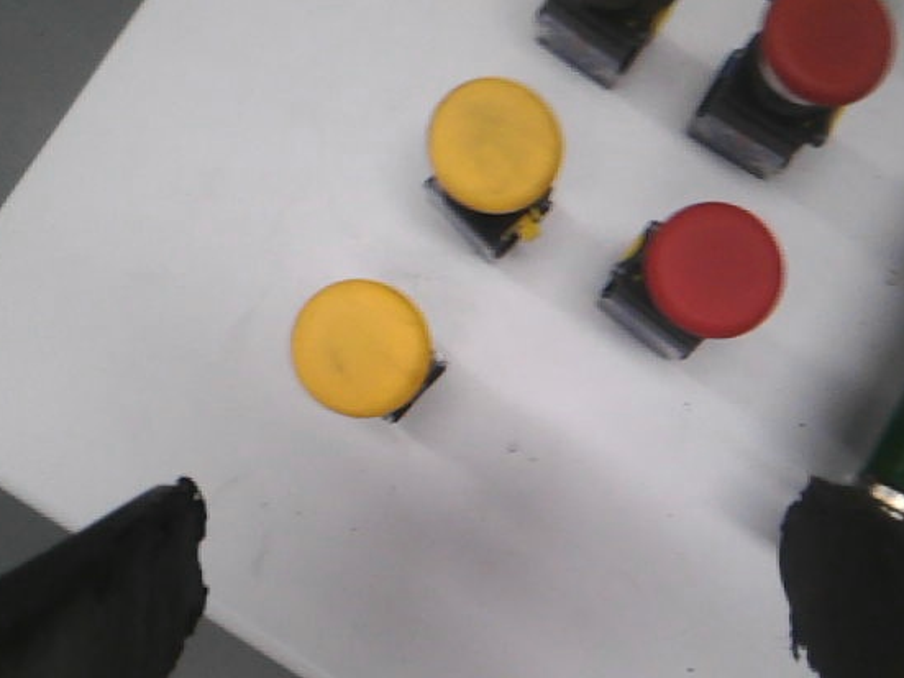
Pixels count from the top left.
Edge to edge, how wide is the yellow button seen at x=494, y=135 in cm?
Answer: 3.6 centimeters wide.
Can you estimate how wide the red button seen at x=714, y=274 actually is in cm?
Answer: The red button seen at x=714, y=274: about 3.7 centimeters.
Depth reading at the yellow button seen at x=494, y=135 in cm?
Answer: It's roughly 22.1 centimeters from the lens.
